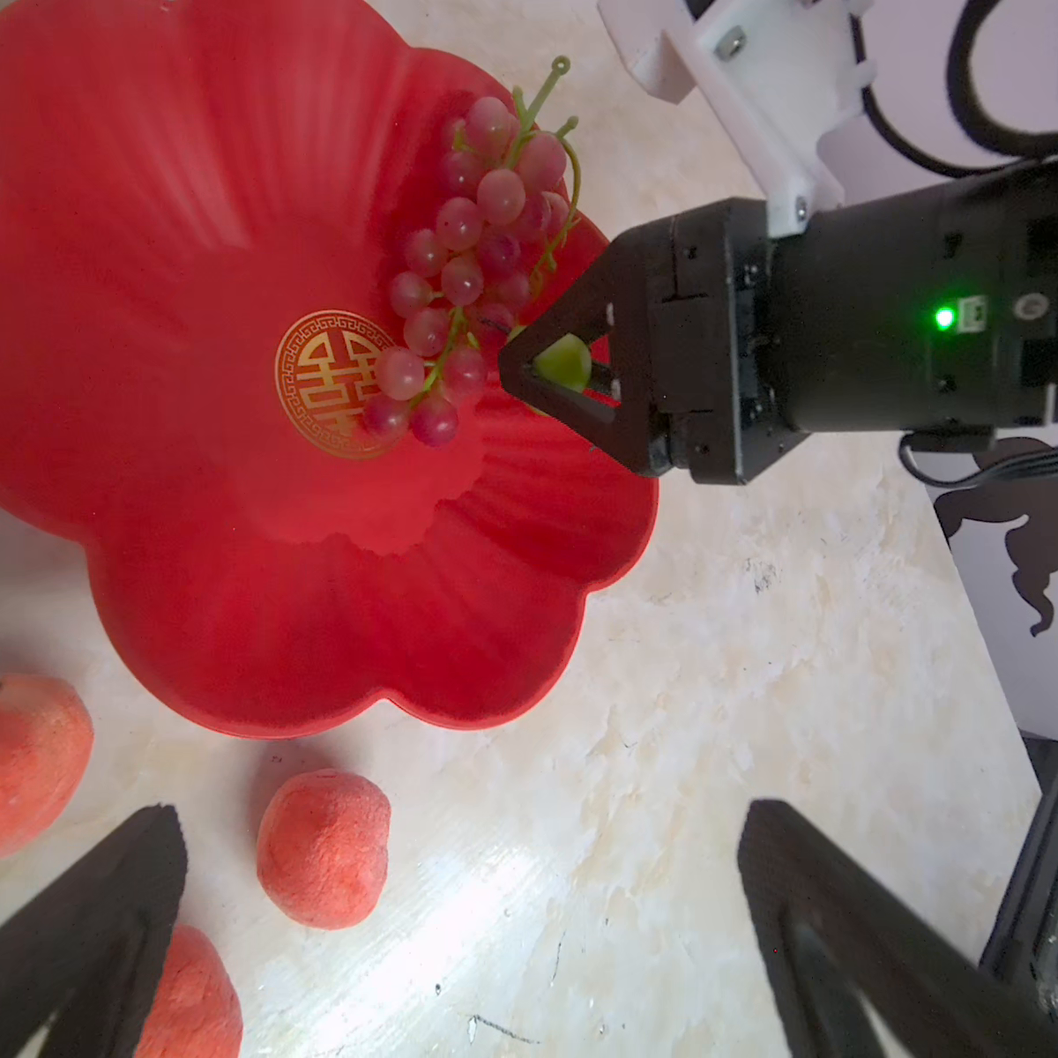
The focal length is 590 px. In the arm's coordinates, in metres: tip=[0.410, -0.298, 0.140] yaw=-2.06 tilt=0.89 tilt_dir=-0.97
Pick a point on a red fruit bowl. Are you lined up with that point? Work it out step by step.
Red fruit bowl: at (151, 321)
Where the gripper would land if lowered vertically: (263, 764)
Error right in the image ≈ -0.053 m
Error up in the image ≈ 0.135 m
Image right, in the arm's axes = (cos(yaw), sin(yaw)) = (cos(-2.06), sin(-2.06)) = (-0.470, -0.883)
Image up, in the arm's axes = (-sin(yaw), cos(yaw)) = (0.883, -0.470)
Move = error right * image right + error up * image up = -0.053 * (-0.470, -0.883) + 0.135 * (0.883, -0.470) = (0.144, -0.017) m
New position = tip + move = (0.410, -0.298) + (0.144, -0.017) = (0.554, -0.315) m
Length of the move = sqrt(0.144^2 + (-0.017)^2) = 0.145 m
Lined up (within 0.02 m)? 0.145 >= 0.02, so no
